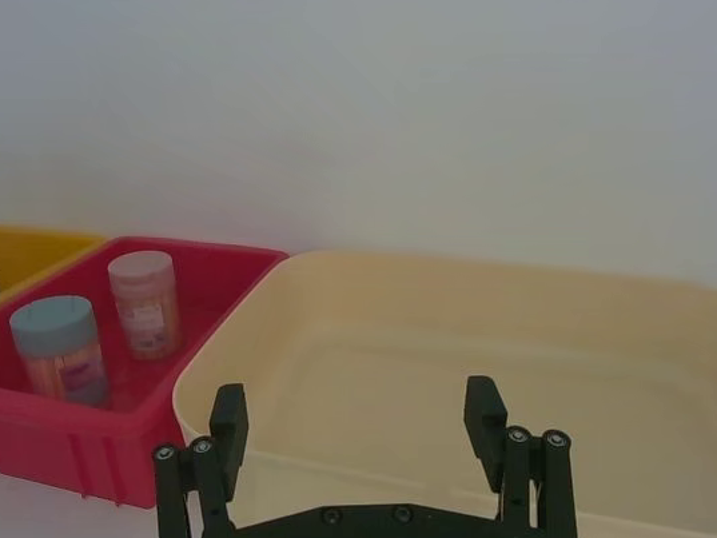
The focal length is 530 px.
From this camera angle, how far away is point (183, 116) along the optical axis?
45.3 centimetres

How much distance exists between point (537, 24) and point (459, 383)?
0.26 metres

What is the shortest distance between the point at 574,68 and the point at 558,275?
0.15 meters

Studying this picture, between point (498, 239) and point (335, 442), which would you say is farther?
point (498, 239)

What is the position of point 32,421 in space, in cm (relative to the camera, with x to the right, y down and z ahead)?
(-17.7, 8.3, 27.4)

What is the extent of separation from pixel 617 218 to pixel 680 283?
0.220 feet

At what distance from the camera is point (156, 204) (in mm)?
495

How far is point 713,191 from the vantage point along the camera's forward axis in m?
0.38

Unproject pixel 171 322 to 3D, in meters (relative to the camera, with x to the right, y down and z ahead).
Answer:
(-0.154, 0.044, 0.424)

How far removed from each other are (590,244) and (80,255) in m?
0.43

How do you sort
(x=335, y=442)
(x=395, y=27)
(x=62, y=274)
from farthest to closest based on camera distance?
(x=62, y=274), (x=395, y=27), (x=335, y=442)

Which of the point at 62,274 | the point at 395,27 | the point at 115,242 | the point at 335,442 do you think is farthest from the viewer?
the point at 115,242

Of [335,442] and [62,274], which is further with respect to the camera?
[62,274]

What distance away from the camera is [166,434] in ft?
0.94

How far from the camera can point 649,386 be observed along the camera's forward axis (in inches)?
15.46

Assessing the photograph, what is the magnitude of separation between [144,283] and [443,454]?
0.25 metres

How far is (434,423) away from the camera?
36.6cm

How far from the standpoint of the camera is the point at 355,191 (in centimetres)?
44.4

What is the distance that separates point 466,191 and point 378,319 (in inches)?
5.15

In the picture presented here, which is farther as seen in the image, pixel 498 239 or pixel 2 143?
pixel 2 143

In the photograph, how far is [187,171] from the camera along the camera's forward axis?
0.47 m

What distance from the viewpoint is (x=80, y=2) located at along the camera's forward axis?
432 millimetres

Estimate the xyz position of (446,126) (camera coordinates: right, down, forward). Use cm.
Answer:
(6.7, -10.9, 40.5)
